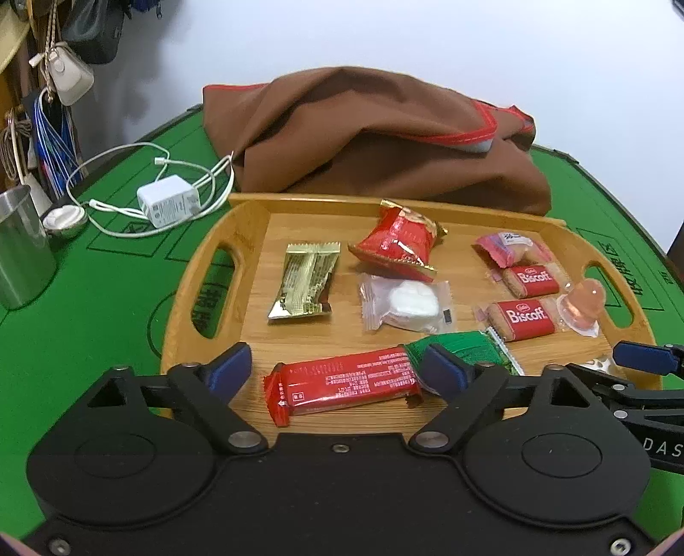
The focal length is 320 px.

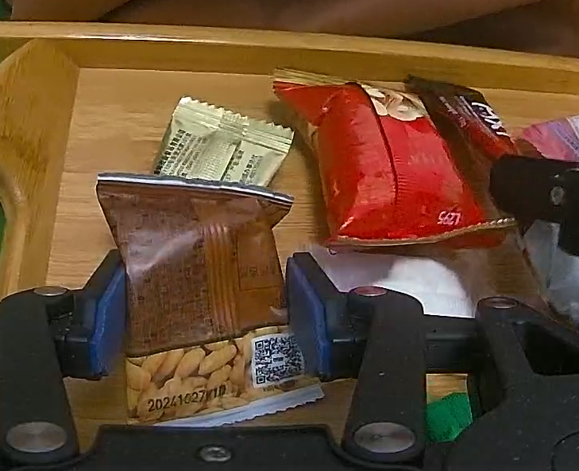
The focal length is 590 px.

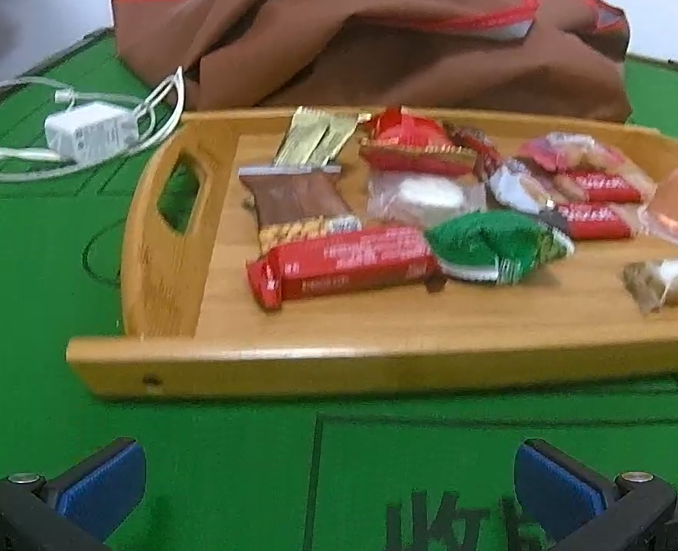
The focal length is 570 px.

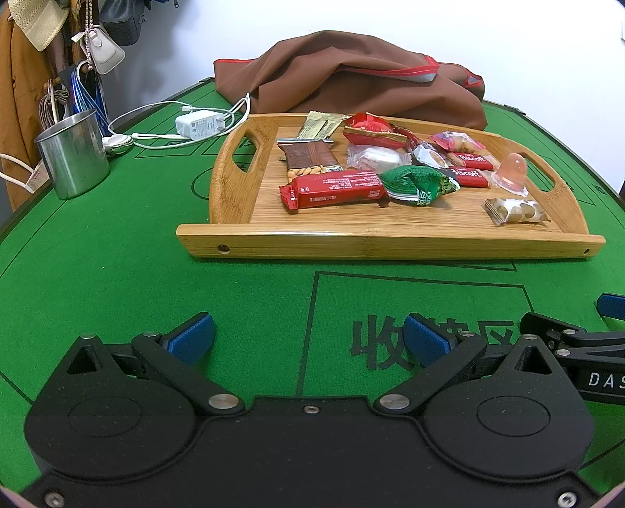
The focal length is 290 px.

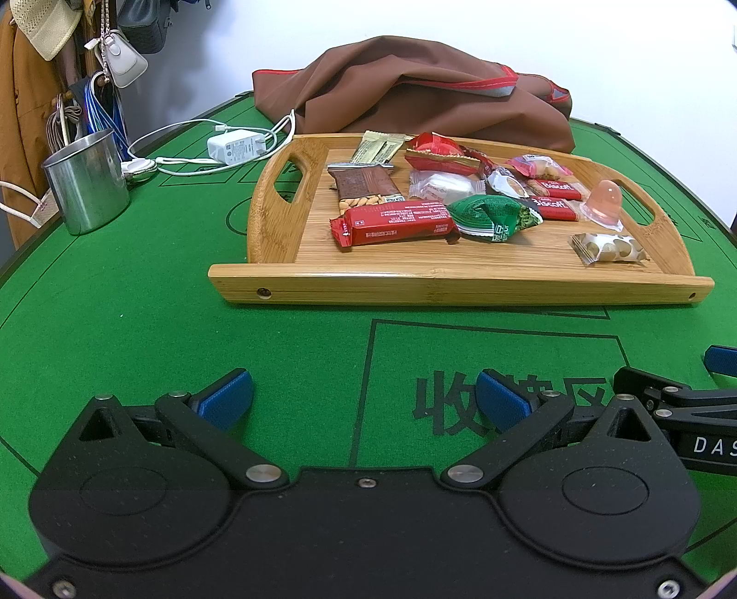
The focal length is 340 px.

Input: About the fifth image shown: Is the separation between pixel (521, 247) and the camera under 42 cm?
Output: yes
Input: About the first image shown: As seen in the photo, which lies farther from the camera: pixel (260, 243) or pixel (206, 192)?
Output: pixel (206, 192)
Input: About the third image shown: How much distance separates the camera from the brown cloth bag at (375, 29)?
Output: 38.1 cm
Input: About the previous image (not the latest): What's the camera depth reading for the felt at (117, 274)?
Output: 18.1 cm
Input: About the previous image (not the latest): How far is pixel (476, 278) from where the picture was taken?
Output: 18.2 cm
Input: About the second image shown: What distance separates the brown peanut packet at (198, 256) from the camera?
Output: 14.9 cm
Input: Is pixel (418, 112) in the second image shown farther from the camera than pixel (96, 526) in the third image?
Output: yes
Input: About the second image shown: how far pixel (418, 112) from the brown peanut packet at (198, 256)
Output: 9.4 cm
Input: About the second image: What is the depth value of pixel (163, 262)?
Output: 14.6 cm
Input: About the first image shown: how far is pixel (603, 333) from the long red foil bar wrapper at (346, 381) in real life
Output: 23.2 cm
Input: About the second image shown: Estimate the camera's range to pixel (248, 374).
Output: 14.5 cm
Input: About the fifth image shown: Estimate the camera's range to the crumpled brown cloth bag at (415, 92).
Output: 33.9 cm
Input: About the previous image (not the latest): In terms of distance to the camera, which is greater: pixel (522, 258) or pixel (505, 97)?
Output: pixel (505, 97)
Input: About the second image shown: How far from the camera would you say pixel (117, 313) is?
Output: 12.6 cm
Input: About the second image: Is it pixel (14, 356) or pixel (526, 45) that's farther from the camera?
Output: pixel (526, 45)
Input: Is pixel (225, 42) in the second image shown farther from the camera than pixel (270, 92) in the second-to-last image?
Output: no
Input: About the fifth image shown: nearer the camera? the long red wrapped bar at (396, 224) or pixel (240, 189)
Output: the long red wrapped bar at (396, 224)
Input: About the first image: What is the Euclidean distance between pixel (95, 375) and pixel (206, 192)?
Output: 24.4 cm
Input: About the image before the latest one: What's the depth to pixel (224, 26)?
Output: 65.2 cm
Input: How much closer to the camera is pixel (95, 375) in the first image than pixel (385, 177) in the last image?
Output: 10.3 cm
